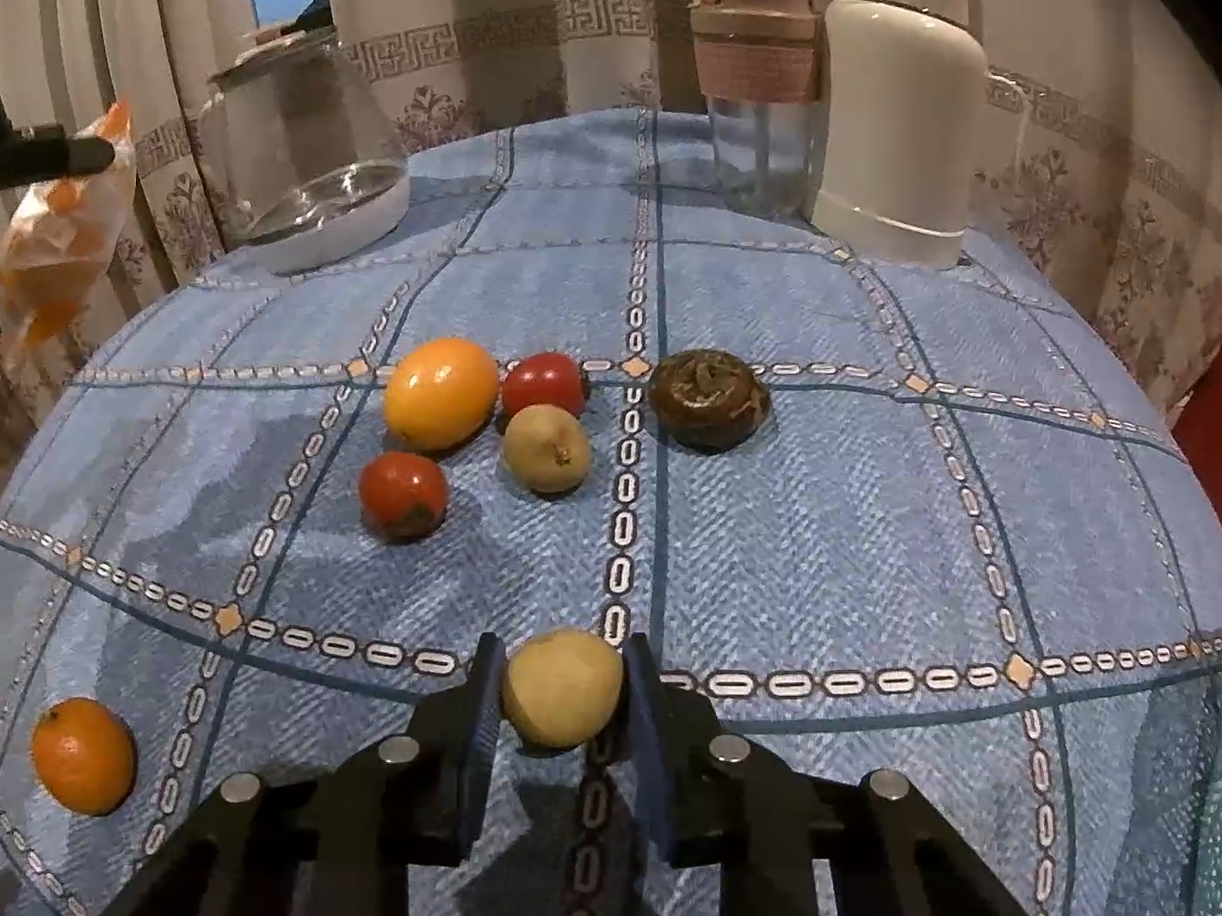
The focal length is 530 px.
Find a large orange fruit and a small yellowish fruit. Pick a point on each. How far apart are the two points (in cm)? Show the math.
Large orange fruit: pixel (441, 394), depth ≈ 17.3 cm
Small yellowish fruit: pixel (548, 450), depth ≈ 15.9 cm
Difference across the image ≈ 4.2 cm
Depth difference = 17.3 - 15.9 = 1.4 cm
Total distance = sqrt(difference across the image^2 + depth difference^2) = sqrt(4.2^2 + 1.4^2) = 4.4 cm
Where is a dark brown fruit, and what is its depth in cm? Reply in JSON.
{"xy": [707, 398], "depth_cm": 16.6}
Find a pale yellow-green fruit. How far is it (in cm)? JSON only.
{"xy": [563, 686], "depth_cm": 10.4}
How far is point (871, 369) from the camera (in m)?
0.191
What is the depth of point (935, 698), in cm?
11.1
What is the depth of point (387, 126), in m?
0.406
